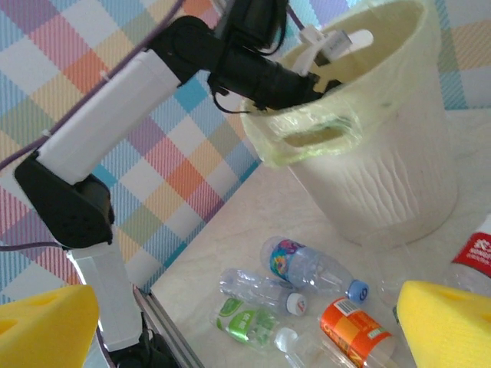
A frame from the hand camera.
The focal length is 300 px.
To place the blue-capped bottle at (307, 268) at the bin at (383, 153), the robot would have to move it horizontally to the right in the image.
The way the blue-capped bottle at (307, 268) must go, vertically in the frame, to land at the bin at (383, 153) is up.
